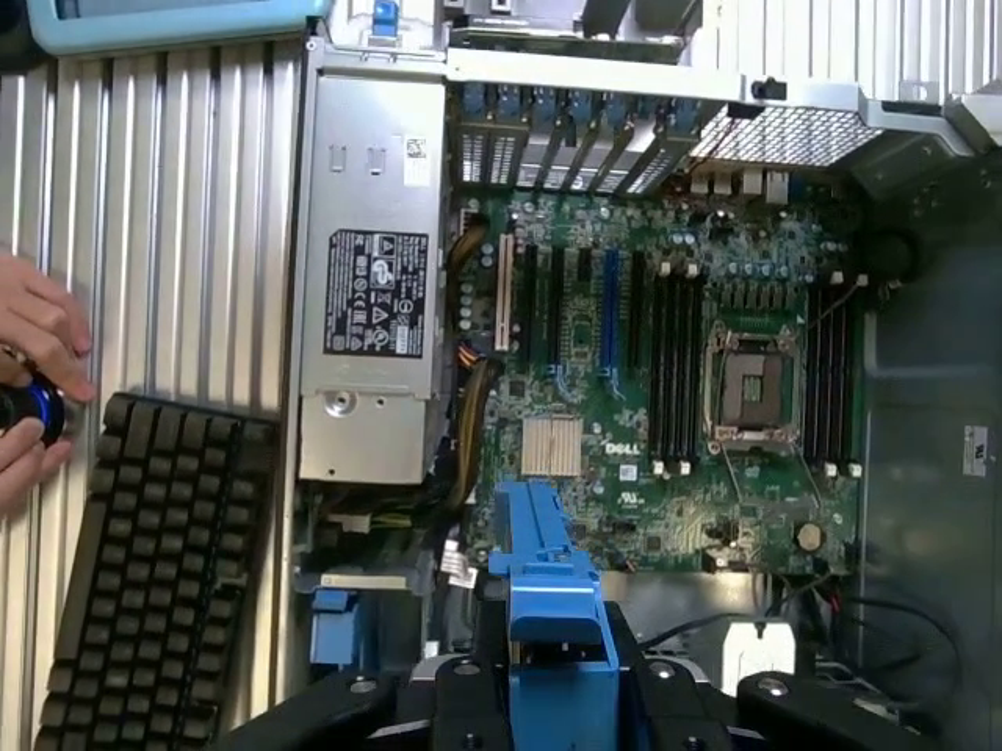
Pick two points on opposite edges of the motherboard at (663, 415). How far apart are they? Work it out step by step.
True size ≈ 28.7 cm
Opposite edges: (663, 201), (663, 570)
Size in the image = 570 − 201 = 369 px
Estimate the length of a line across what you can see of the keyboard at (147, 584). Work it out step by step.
True size ≈ 12.1 cm
Opposite edges: (74, 569), (241, 604)
Size in the image = √((241 − 74)² + (604 − 569)²) = 171 px
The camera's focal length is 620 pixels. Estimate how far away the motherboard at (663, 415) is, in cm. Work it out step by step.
Distance = focal length × true size ÷ size in the image = 620 × 28.7 ÷ 369 = 48.2 cm
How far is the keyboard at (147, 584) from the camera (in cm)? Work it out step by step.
Distance = focal length × true size ÷ size in the image = 620 × 12.1 ÷ 171 = 43.9 cm
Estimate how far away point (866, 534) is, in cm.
47.6
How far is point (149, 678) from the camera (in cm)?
43.8
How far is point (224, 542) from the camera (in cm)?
44.1
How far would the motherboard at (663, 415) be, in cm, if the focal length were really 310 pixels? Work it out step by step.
Distance = focal length × true size ÷ size in the image = 310 × 28.7 ÷ 369 = 24.1 cm
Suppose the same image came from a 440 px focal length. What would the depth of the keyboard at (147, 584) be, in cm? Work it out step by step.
Distance = focal length × true size ÷ size in the image = 440 × 12.1 ÷ 171 = 31.1 cm
